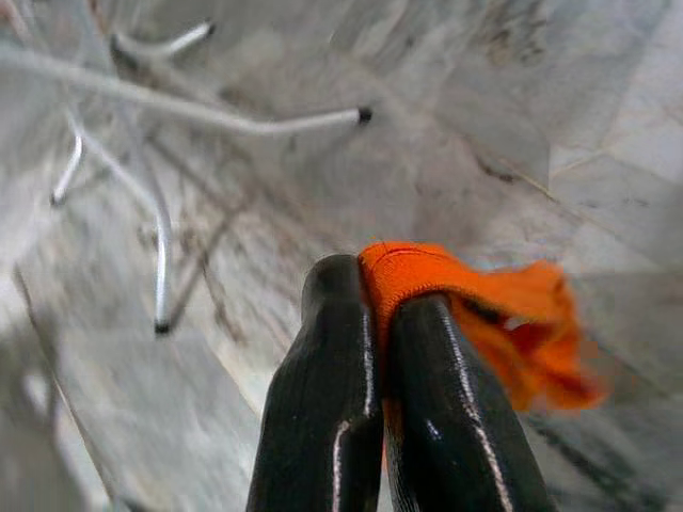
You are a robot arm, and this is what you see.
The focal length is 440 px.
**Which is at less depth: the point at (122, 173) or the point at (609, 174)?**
point at (609, 174)

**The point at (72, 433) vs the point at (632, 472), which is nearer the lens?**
point at (632, 472)

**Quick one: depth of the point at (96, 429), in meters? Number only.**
0.801

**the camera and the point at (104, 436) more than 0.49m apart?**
Yes

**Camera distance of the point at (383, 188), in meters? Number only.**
0.780

